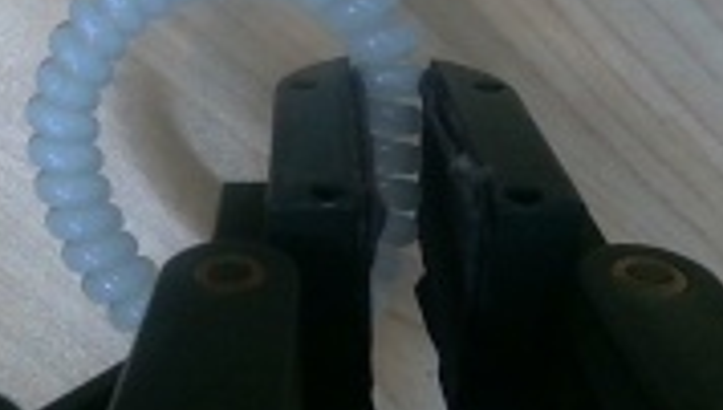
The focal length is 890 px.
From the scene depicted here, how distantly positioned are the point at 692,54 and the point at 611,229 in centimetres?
3.0

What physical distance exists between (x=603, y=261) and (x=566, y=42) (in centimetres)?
6.9

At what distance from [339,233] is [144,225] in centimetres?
7.0

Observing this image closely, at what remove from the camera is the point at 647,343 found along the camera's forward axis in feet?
0.221

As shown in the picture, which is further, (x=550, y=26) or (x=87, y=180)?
(x=550, y=26)

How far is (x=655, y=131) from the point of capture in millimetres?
143

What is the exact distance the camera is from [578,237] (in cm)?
7.8

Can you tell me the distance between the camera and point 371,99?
10.0 centimetres

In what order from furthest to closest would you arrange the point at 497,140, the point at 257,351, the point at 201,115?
the point at 201,115, the point at 497,140, the point at 257,351

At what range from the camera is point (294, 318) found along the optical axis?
0.226 ft

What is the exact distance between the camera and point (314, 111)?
0.092 m

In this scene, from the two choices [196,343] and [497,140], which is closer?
[196,343]

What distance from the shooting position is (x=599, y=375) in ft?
0.232

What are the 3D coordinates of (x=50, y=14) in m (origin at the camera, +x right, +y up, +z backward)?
(-0.048, 0.029, -0.130)

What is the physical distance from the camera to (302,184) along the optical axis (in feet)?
0.262

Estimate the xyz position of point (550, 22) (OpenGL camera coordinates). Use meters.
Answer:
(0.029, 0.029, -0.138)

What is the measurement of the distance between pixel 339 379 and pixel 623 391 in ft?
0.083
